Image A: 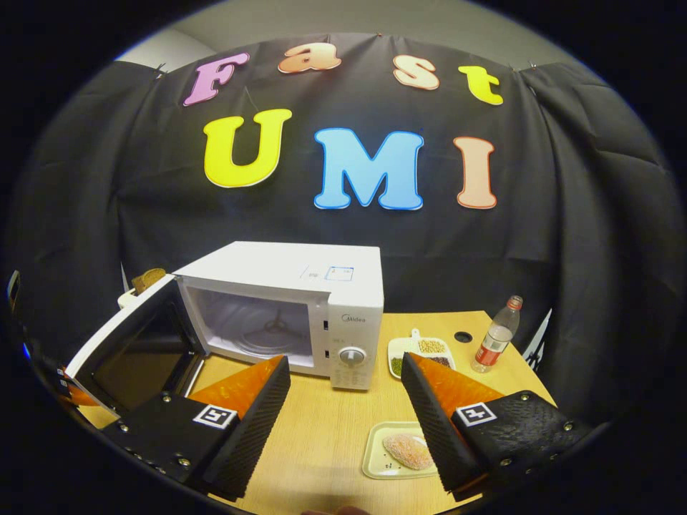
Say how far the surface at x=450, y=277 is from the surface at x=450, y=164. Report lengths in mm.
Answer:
426
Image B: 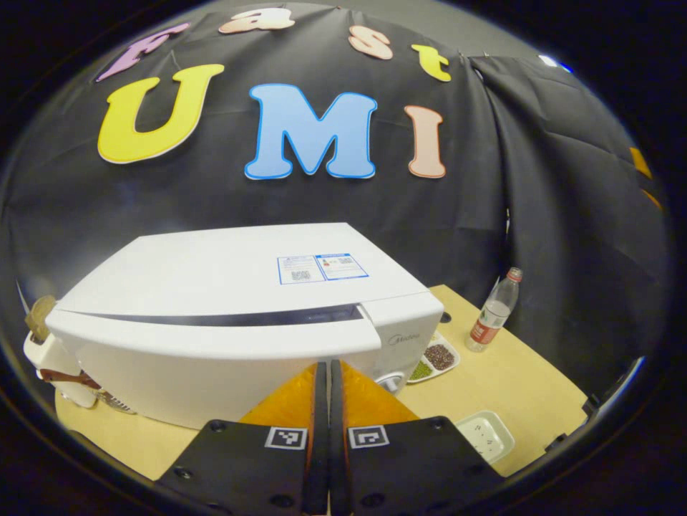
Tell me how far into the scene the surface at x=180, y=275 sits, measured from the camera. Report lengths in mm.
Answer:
200
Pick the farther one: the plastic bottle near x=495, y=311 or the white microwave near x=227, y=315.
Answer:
plastic bottle
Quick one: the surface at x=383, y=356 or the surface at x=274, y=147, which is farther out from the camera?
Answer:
surface at x=274, y=147
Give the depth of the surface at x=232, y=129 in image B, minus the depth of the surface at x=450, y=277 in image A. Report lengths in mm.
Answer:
-301
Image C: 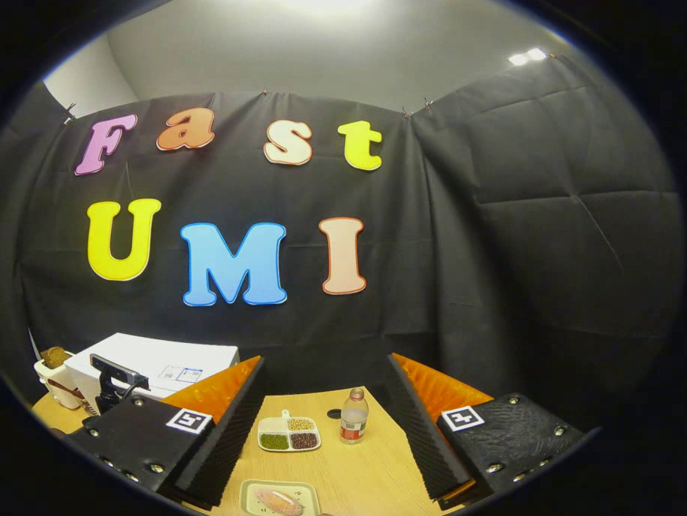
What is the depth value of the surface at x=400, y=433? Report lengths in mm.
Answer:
451
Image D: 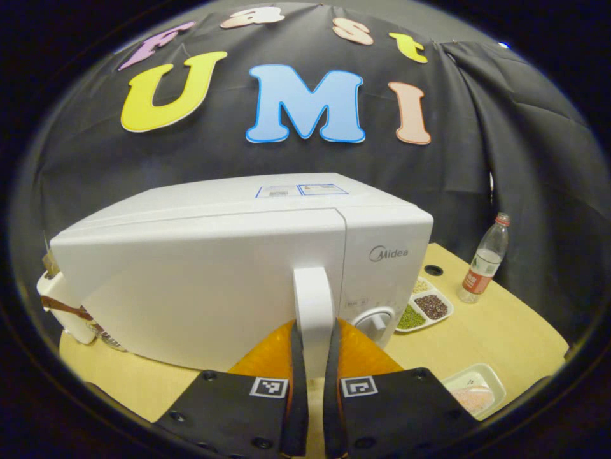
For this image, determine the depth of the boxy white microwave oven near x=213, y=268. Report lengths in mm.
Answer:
123
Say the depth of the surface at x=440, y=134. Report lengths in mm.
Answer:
576
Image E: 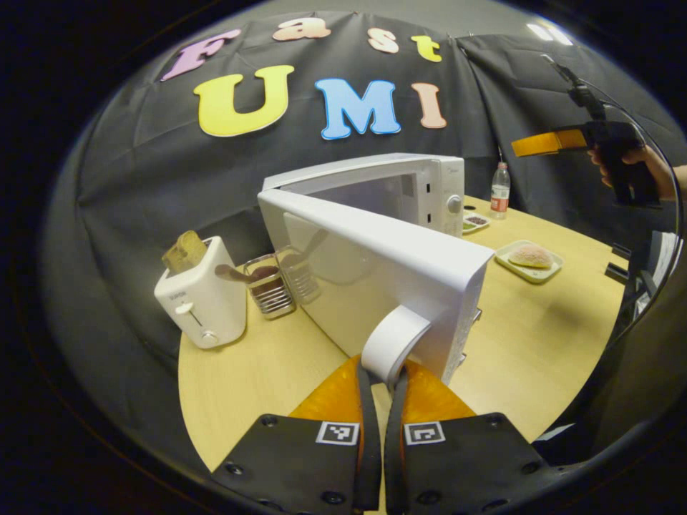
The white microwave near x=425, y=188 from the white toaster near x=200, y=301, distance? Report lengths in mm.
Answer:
524
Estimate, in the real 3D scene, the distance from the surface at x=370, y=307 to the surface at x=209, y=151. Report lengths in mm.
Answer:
707
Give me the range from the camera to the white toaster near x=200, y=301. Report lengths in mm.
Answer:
337
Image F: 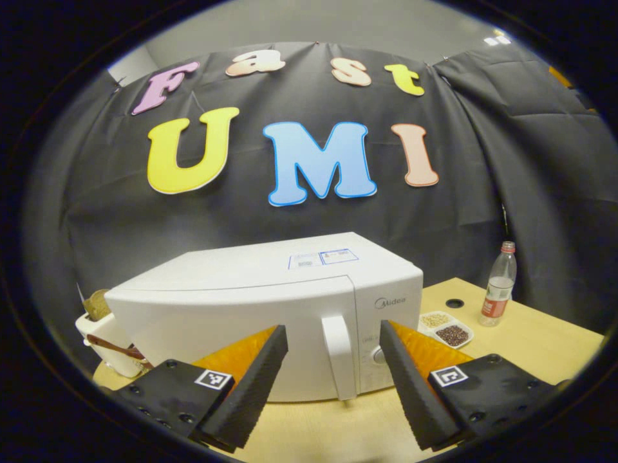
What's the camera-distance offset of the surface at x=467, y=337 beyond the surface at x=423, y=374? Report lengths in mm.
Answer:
225
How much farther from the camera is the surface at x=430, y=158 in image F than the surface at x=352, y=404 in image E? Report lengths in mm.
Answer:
603
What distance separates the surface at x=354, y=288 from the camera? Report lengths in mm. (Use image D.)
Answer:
143
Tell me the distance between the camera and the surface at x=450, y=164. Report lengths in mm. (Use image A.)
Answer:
617
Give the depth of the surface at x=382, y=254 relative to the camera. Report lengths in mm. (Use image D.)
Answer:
136
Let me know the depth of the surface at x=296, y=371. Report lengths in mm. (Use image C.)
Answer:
721
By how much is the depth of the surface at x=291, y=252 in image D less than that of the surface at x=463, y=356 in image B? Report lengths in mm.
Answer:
299
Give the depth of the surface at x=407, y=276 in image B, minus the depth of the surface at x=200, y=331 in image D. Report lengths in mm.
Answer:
91
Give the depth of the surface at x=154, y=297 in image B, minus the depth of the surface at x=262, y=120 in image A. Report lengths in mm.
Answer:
-421
